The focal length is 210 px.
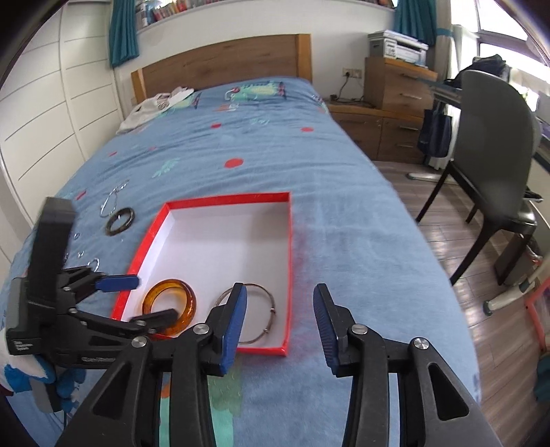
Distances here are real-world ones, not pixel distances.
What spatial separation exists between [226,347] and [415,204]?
135.9 cm

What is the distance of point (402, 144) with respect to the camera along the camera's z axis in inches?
53.91

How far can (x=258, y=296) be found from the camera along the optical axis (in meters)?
0.228

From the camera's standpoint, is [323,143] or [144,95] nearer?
[323,143]

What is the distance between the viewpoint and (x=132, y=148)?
701 millimetres

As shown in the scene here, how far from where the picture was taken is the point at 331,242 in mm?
271

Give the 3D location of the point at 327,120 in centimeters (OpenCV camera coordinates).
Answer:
(19.2, -46.4, 76.2)

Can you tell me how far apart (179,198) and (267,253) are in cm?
22.6

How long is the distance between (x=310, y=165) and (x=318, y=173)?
0.041 m

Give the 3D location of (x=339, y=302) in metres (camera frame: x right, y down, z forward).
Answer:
(0.063, 0.072, 0.212)

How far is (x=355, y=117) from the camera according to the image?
127.4 cm

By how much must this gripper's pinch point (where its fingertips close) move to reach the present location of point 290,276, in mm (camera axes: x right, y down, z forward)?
(10, 6, 82)

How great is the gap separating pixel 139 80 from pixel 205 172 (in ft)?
5.926

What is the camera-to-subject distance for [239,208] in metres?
0.310

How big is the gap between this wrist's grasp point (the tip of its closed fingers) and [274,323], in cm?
9.0

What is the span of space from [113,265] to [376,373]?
1.197 feet

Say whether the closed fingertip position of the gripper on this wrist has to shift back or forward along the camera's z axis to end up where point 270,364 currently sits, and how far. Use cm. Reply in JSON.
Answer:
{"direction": "forward", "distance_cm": 4.1}

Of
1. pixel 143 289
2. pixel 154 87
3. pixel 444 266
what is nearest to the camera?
pixel 143 289

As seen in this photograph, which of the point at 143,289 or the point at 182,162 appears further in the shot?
the point at 182,162

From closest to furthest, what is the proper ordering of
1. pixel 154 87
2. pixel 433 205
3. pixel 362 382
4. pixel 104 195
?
pixel 362 382
pixel 104 195
pixel 433 205
pixel 154 87

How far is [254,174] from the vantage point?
41.0cm

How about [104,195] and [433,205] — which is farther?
[433,205]

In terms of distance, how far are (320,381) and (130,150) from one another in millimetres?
979

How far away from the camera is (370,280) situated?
0.751 feet

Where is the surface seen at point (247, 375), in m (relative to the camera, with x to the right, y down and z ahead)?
(-0.031, 0.131, 0.164)

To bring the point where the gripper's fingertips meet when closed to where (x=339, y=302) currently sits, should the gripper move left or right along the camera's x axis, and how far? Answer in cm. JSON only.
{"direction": "right", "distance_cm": 6.2}

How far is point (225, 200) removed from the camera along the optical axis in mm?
302
